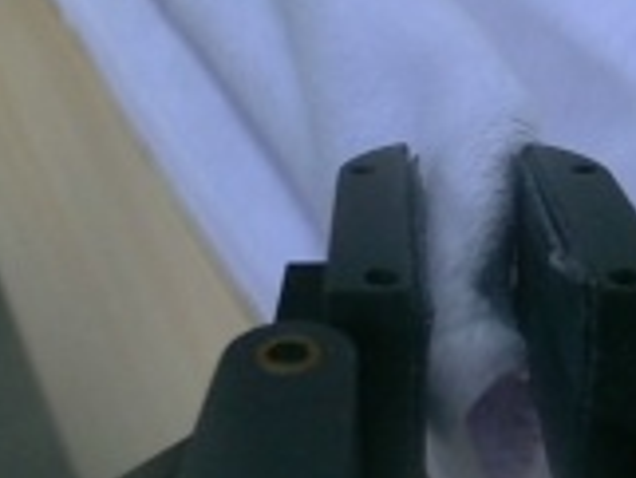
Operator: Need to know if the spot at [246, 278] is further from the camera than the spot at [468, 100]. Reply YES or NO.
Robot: YES
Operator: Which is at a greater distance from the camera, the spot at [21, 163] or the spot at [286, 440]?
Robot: the spot at [21, 163]
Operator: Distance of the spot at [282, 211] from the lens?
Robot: roughly 185 millimeters
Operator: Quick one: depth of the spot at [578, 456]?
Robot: roughly 80 millimeters
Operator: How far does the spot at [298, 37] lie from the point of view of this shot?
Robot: roughly 176 millimeters
